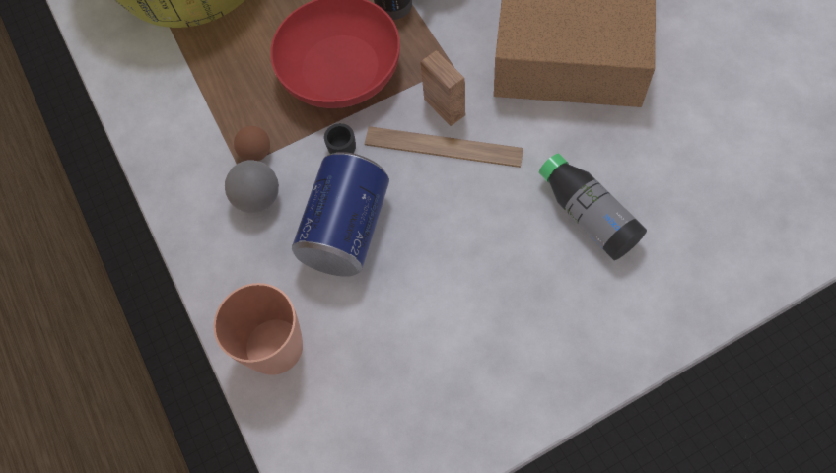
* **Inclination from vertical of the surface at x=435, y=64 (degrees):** 90°
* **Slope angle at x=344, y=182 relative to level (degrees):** 5°
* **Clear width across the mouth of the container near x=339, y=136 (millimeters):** 26 mm
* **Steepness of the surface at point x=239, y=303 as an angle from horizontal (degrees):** 85°
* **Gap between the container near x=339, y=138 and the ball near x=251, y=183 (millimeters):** 65 mm
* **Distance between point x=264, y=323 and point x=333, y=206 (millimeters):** 142 mm
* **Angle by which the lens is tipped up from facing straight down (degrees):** 24°
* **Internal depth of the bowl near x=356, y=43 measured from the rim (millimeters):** 37 mm
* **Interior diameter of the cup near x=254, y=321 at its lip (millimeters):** 72 mm
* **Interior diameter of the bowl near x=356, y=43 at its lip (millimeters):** 143 mm
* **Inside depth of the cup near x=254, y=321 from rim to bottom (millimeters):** 78 mm
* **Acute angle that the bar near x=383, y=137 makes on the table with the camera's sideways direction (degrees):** 11°
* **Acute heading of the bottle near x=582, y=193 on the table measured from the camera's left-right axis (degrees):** 52°
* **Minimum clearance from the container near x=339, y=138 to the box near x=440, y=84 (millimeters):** 93 mm
